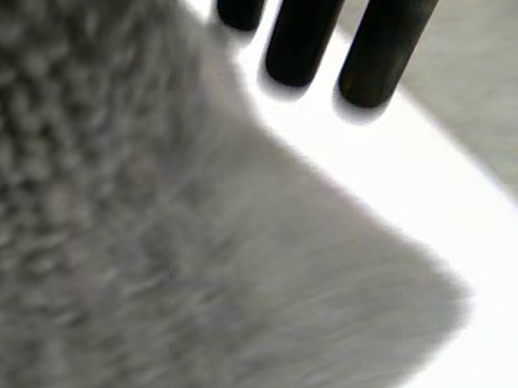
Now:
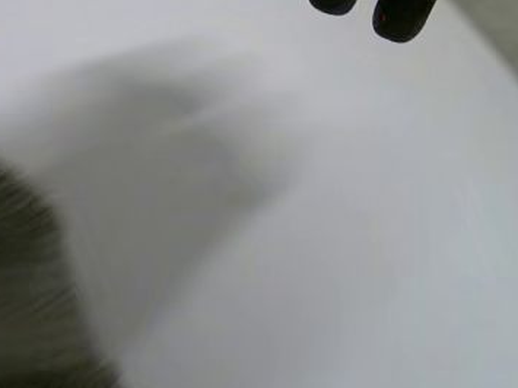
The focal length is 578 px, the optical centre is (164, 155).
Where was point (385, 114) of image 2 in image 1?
[341, 109]
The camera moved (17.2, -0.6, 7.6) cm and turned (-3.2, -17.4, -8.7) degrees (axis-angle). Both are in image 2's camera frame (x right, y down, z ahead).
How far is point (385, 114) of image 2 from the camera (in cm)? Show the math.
In image 1: (341, 109)
Lens distortion: small
Corrected for the turn = (341, 109) rotated by (3.2, 17.4, 8.7) degrees = (570, 113)
Parallax in x = 570 - 385 = 185 px
Pixels from centre = 570 - 164 = 406 px
Depth = (focal length * move right - pixels from centre * move ahead) / parallax = (578 * 17.2 - 406 * 7.6) / 185 = (9941.6 - 3085.6) / 185 = 6856 / 185 = 37.1 cm
